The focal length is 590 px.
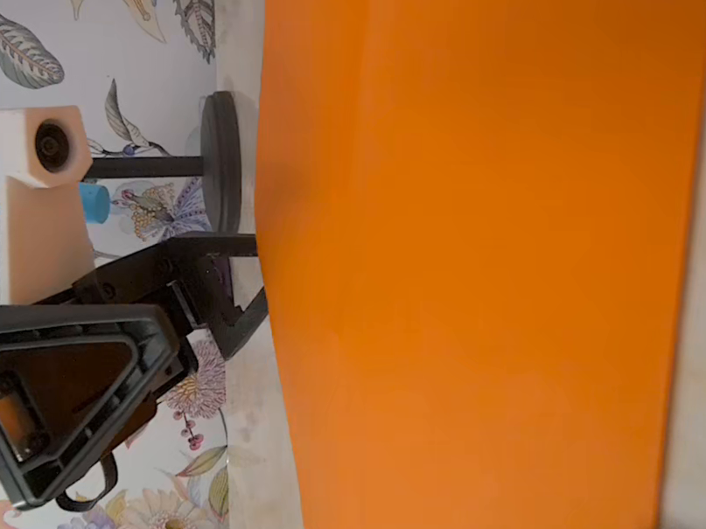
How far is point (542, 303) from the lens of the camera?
10.7 centimetres

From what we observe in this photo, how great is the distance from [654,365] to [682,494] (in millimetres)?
17

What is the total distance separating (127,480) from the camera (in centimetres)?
66.5

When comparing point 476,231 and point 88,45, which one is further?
point 88,45

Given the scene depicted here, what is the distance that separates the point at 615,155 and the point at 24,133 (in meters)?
0.218

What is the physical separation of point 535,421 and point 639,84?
0.057 meters

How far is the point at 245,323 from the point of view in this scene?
0.943 ft

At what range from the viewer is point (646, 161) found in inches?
3.38

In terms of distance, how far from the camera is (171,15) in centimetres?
56.2

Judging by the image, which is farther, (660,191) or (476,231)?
(476,231)

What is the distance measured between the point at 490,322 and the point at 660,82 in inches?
2.10

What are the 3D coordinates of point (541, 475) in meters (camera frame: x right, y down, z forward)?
(0.034, 0.036, 0.110)

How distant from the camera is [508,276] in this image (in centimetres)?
11.5

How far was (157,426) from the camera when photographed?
662 millimetres

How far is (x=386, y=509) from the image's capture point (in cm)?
17.9

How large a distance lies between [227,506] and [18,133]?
1.946 ft

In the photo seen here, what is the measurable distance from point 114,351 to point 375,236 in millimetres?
98

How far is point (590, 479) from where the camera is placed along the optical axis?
0.099 m

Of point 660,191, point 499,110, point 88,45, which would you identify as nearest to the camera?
point 660,191

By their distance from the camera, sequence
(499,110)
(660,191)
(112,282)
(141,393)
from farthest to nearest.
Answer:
1. (112,282)
2. (141,393)
3. (499,110)
4. (660,191)

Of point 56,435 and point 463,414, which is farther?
point 56,435

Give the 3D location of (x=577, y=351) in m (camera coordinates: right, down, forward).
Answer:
(0.037, 0.013, 0.100)

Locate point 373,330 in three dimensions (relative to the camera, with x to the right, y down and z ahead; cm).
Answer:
(0.6, 1.9, 17.8)
